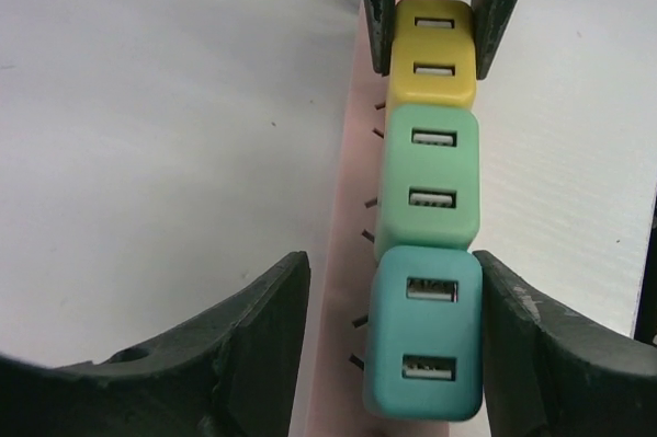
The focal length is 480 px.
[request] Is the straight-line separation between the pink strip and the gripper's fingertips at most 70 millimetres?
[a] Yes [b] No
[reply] [a] Yes
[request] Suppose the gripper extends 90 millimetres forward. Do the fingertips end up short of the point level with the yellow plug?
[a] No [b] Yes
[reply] [a] No
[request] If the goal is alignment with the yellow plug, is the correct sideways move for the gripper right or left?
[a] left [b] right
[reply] [b] right
